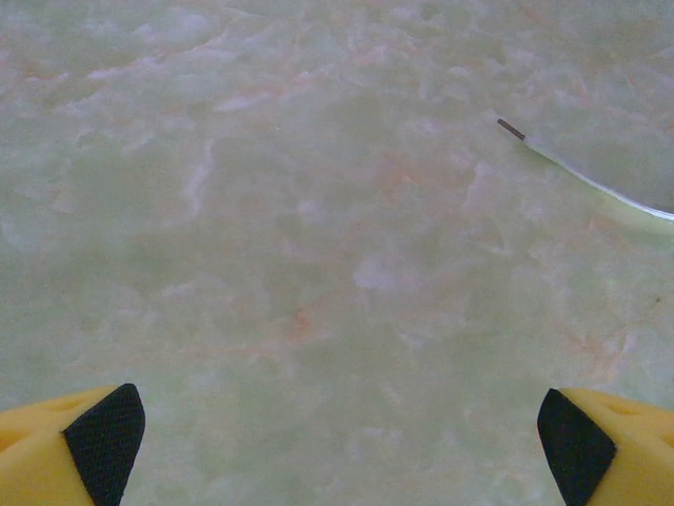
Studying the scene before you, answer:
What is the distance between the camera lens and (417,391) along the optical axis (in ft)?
0.626

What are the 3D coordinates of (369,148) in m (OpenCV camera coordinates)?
(0.017, -0.056, 0.222)

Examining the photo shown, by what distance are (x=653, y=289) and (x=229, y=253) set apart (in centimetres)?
22.0

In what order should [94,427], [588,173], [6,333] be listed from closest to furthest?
[94,427]
[6,333]
[588,173]

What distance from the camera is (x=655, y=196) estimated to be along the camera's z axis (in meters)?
0.231

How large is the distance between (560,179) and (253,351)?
18.8 centimetres

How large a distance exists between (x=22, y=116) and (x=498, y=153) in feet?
0.825

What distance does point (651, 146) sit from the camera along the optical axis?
24.0cm

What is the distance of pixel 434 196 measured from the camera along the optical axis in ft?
0.716

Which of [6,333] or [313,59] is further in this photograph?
[313,59]

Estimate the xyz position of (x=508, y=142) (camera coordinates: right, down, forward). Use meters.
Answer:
(0.096, -0.062, 0.231)

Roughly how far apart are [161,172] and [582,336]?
22.7 cm

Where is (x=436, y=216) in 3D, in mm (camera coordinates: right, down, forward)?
(52, -19, 215)

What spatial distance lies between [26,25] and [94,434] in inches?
9.75

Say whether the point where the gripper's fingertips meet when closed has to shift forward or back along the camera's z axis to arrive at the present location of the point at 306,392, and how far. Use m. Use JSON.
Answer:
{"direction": "forward", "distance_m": 0.091}

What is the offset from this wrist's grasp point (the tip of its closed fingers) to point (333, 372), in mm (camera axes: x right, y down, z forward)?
(-3, 25, 94)

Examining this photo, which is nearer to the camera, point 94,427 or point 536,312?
point 94,427

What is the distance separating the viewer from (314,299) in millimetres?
198

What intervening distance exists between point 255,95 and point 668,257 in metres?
0.240

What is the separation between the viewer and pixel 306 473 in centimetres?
17.7

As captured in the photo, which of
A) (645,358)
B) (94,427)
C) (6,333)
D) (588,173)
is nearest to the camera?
(94,427)

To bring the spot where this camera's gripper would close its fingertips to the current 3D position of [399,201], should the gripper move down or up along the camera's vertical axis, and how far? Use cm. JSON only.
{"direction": "up", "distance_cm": 5.6}

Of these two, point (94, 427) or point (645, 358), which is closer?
point (94, 427)

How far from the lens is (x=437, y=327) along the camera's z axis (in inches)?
7.86

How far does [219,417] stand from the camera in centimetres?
18.0

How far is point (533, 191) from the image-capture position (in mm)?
224

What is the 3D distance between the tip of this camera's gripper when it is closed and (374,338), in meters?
0.102
